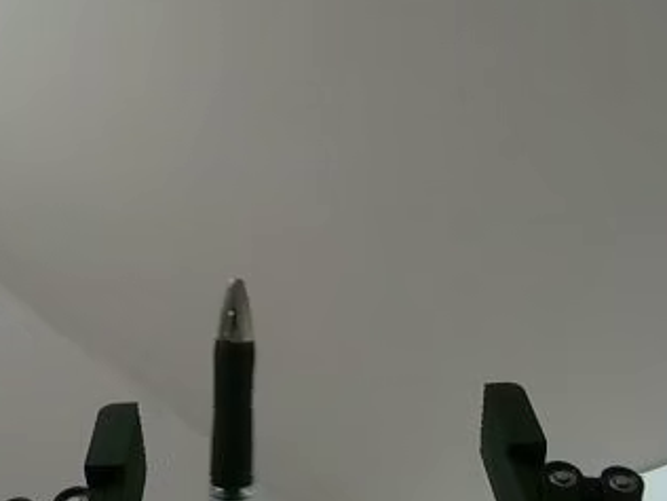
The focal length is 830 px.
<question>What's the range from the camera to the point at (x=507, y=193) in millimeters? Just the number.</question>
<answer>455</answer>
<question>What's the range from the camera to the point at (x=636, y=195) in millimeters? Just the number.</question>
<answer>416</answer>
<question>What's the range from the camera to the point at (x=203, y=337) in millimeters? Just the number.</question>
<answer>760</answer>
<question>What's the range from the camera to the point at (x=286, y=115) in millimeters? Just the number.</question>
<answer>493</answer>
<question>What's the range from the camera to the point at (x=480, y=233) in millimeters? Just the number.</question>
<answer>488</answer>
